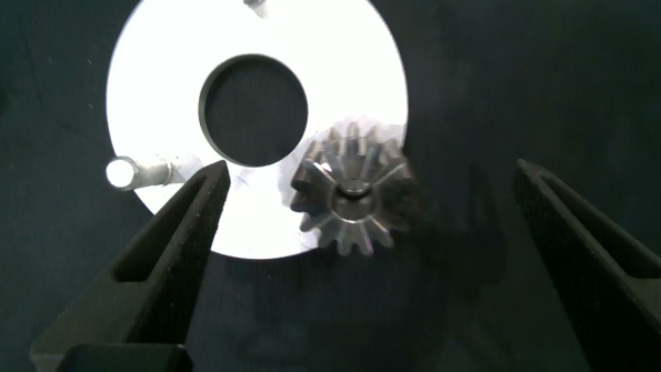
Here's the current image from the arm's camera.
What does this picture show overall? A gripper's view of a toothed metal gear at the edge of a bright round plate with a central hole and upright pins, against a dark surface.
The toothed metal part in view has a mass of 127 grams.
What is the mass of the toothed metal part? 127 grams
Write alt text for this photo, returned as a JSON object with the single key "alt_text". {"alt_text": "A metal gear and a pale round plate with pins on a dark surface, seen between two dark gripper fingers"}
Please determine how far apart the pin at pixel column 132, row 172 and the disc at pixel column 343, row 66 are. Answer in a sentence. I get 3.9 inches.
depth from camera for the disc at pixel column 343, row 66
Tell me briefly. 6.3 inches.
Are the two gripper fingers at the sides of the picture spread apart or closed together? Spread apart
